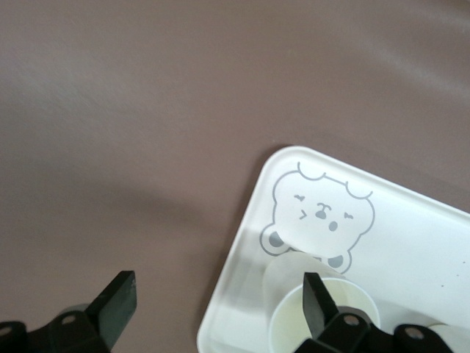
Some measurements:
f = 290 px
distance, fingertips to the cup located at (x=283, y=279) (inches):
3
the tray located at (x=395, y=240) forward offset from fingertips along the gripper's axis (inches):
4
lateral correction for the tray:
right
